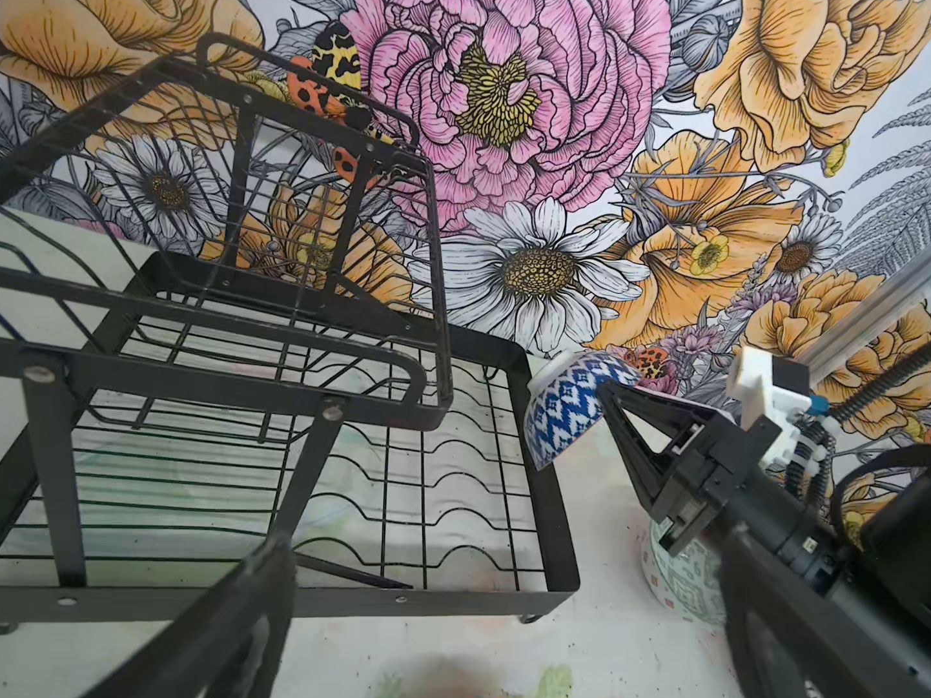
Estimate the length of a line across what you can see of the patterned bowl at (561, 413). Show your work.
Actual size ≈ 9.6 cm
Opposite edges: (525, 439), (611, 354)
Size in pixels = √((611 − 525)² + (439 − 354)²) = 121 px
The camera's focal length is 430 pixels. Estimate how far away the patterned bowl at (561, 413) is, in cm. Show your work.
Depth = focal length × actual size / size in pixels = 430 × 9.6 / 121 = 34.1 cm
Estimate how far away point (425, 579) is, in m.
0.37
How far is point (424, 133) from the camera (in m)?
0.48
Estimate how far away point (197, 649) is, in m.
0.07
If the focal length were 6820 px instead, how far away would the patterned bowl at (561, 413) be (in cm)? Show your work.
Depth = focal length × actual size / size in pixels = 6820 × 9.6 / 121 = 541.1 cm
